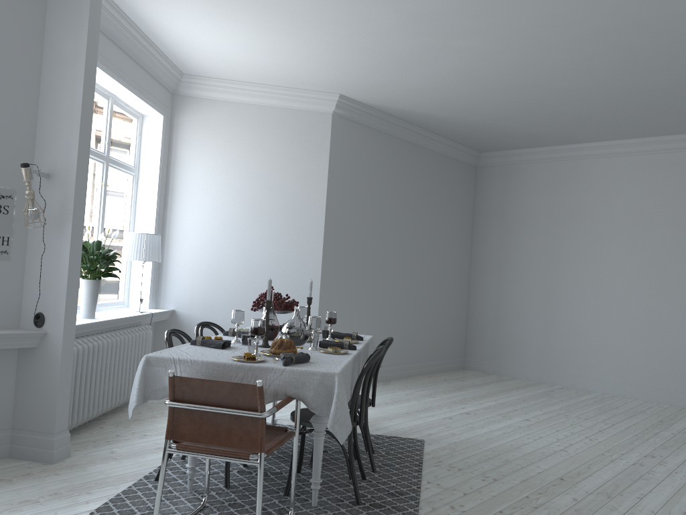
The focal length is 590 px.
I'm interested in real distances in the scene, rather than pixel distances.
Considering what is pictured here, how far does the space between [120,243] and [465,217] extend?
17.0ft

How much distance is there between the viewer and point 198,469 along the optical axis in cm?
388

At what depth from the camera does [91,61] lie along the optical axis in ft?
13.0

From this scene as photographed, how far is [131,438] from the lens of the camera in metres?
4.47

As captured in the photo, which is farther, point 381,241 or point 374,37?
point 381,241

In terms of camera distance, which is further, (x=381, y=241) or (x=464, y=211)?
(x=464, y=211)

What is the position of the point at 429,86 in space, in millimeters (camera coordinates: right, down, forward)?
(898, -1779, 6199)

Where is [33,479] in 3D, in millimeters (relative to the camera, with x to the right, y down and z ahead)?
(-1835, 1315, 3518)

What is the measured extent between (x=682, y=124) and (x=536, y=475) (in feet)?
15.9

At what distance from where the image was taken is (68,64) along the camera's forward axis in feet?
12.8

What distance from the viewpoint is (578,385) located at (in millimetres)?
8070

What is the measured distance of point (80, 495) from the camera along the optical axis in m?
3.33

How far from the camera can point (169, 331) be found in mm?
3811

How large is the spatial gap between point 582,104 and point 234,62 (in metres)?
3.73

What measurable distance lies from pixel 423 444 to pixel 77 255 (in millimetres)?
2990

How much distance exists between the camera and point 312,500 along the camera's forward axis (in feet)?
11.1

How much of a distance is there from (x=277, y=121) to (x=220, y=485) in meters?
4.21

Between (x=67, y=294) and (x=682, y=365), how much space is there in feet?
22.8

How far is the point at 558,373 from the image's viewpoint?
8.27 m

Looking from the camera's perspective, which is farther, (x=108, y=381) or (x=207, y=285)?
(x=207, y=285)

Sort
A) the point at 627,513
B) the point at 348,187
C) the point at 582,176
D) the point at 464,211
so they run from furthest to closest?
the point at 464,211 > the point at 582,176 > the point at 348,187 > the point at 627,513

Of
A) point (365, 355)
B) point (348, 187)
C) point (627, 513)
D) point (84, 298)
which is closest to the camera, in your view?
point (627, 513)

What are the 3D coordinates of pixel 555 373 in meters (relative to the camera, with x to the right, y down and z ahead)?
(2.96, 1.62, 8.30)
